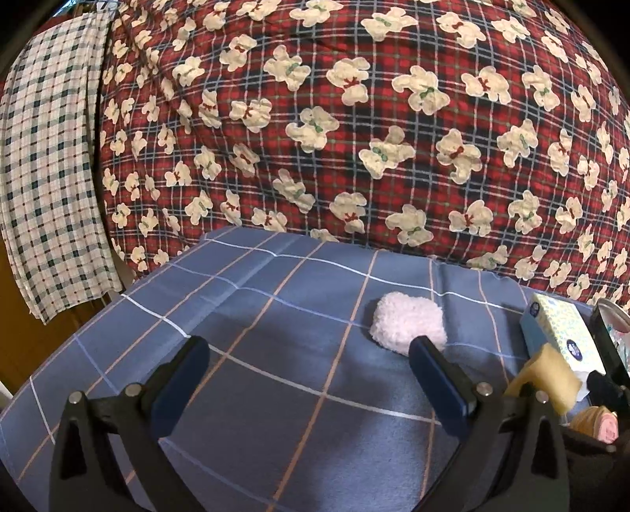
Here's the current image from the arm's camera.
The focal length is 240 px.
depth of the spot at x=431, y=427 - 135 mm
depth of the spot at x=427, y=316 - 202 mm
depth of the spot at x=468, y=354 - 192 mm
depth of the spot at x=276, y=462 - 119 mm
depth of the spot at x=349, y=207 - 359 mm
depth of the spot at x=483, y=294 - 278 mm
